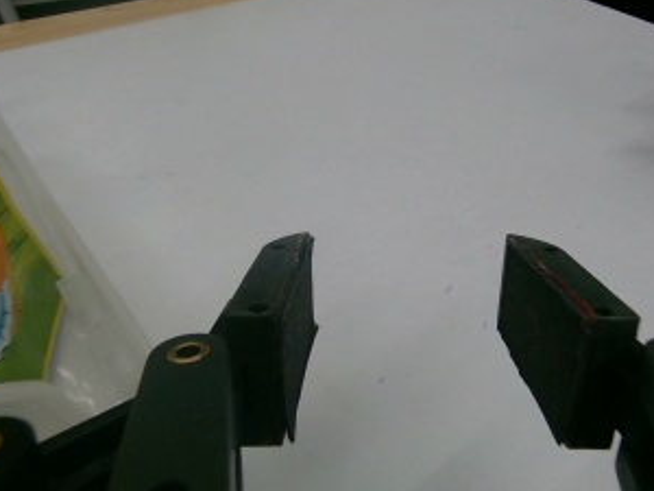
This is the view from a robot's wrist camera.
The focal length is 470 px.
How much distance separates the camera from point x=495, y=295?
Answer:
20.3 cm
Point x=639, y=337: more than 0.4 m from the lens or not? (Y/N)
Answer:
N
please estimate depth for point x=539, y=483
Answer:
15.1 cm
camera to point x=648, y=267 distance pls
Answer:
21.6 cm
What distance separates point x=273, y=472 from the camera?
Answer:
15.4 cm
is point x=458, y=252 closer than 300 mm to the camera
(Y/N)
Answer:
Y
